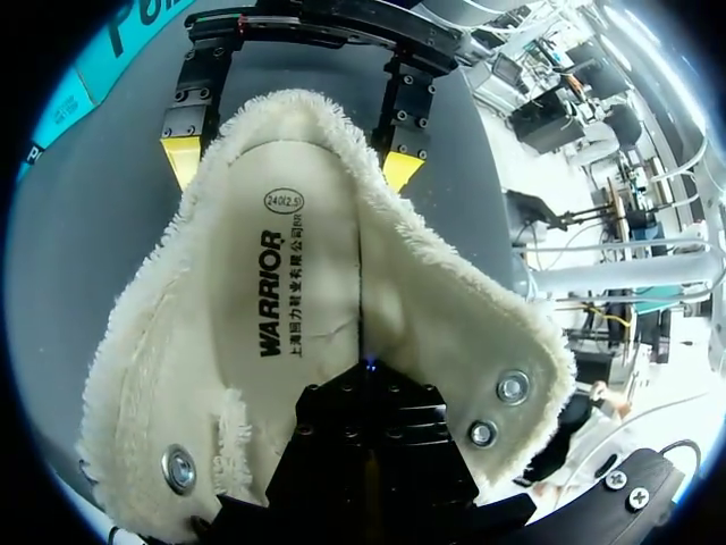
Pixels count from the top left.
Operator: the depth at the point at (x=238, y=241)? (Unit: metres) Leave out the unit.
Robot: 0.086
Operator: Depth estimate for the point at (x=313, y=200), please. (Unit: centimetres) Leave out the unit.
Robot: 9.8
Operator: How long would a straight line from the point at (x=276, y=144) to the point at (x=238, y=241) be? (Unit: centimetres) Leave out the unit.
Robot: 4.6
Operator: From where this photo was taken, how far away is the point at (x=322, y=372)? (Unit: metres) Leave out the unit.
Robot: 0.098
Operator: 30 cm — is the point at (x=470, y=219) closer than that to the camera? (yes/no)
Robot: Yes.
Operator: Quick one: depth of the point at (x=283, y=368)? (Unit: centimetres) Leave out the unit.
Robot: 9.1
